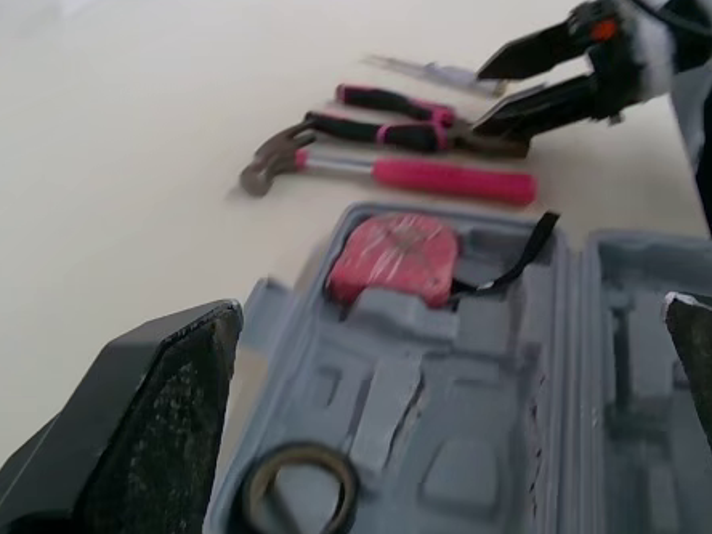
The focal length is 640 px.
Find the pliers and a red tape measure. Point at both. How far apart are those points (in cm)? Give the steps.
Pliers: at (393, 108), depth ≈ 45.0 cm
Red tape measure: at (393, 260), depth ≈ 31.1 cm
Difference across the image ≈ 10.6 cm
Depth difference = 45.0 − 31.1 = 13.9 cm
Straight-line distance = √(difference across the image² + depth difference²) = √(10.6² + 13.9²) = 17.5 cm
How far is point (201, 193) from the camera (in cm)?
39.1
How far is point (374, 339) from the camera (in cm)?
27.6
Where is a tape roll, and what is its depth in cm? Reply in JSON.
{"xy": [297, 494], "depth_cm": 22.0}
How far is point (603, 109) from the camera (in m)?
0.368
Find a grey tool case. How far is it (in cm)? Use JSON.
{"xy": [653, 428], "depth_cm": 24.2}
